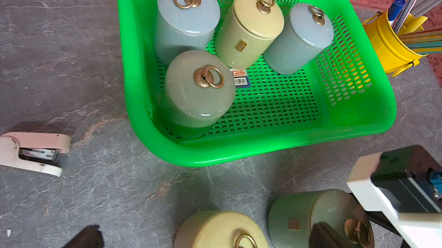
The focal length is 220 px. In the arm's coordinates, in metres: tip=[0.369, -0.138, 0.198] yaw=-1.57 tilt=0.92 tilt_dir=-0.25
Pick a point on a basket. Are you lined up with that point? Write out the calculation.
Basket: at (233, 153)
Going straight down, the gripper lands at: (157, 222)
Error right in the image ≈ 0.057 m
Error up in the image ≈ 0.058 m
Image right, in the arm's axes = (cos(yaw), sin(yaw)) = (cos(-1.57), sin(-1.57)) = (0.001, -1.000)
Image up, in the arm's axes = (-sin(yaw), cos(yaw)) = (1.000, 0.001)
Move = error right * image right + error up * image up = 0.057 * (0.001, -1.000) + 0.058 * (1.000, 0.001) = (0.058, -0.057) m
Target = tip + move = (0.369, -0.138) + (0.058, -0.057) = (0.427, -0.195) m
Length of the move = sqrt(0.058^2 + (-0.057)^2) = 0.081 m
Lined up (within 0.02 m)? 0.081 >= 0.02, so no
